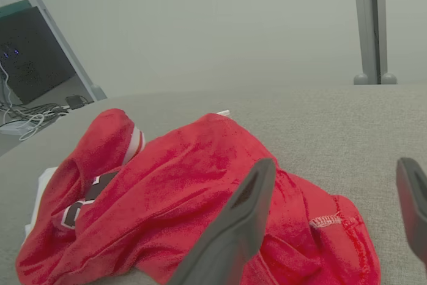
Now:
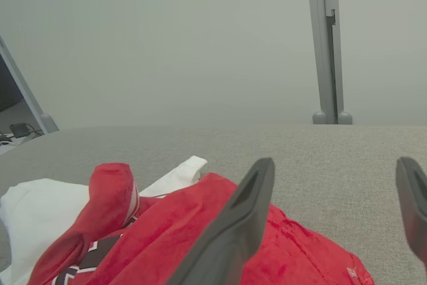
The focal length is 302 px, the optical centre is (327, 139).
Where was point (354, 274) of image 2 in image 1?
hidden
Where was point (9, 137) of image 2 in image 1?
[66, 109]
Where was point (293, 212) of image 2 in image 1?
[343, 177]
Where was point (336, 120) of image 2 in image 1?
[379, 82]
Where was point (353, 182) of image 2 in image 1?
[409, 145]
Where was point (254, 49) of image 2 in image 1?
[292, 9]
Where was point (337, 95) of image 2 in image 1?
[380, 56]
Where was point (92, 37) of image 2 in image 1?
[131, 4]
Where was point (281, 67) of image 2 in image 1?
[320, 26]
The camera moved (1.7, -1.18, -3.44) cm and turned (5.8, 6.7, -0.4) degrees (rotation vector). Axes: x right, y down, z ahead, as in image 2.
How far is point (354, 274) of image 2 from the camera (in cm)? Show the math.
In image 1: hidden, so can't triangulate
Estimated depth ≈ 22.1 cm
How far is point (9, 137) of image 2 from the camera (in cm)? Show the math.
In image 1: (66, 109)
Lens distortion: too large to triangulate
Estimated depth ≈ 138.0 cm
